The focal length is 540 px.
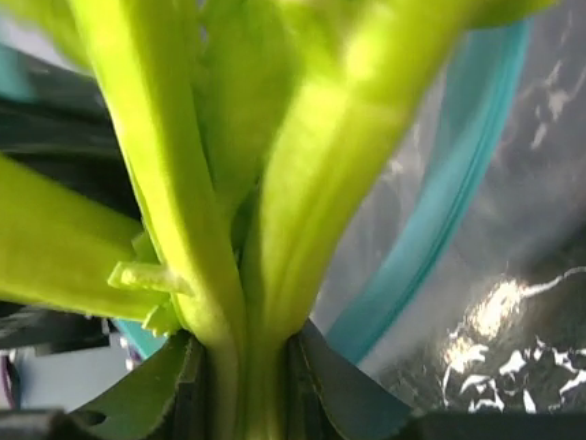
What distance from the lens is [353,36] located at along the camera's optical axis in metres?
0.091

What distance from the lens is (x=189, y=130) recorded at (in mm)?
95

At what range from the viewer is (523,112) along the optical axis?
25.8 cm

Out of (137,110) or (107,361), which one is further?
(107,361)

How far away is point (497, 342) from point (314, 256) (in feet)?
0.620

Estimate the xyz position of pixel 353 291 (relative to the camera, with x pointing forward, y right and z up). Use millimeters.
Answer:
(328, 36, -44)

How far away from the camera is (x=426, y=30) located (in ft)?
0.290

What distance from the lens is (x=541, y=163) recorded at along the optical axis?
0.826 feet

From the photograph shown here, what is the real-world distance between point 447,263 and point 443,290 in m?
0.015

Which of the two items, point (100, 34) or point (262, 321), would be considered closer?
point (100, 34)

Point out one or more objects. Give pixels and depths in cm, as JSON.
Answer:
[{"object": "leek", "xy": [155, 157], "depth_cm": 9.3}]

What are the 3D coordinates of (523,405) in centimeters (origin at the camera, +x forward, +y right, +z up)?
(25.4, 10.8, -8.7)

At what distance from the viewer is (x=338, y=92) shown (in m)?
0.095

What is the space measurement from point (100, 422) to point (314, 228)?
0.054m

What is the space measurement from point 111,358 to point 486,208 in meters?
0.434

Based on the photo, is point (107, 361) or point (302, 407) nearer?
point (302, 407)

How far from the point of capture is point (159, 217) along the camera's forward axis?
0.098 m

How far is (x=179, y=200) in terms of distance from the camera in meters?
0.096
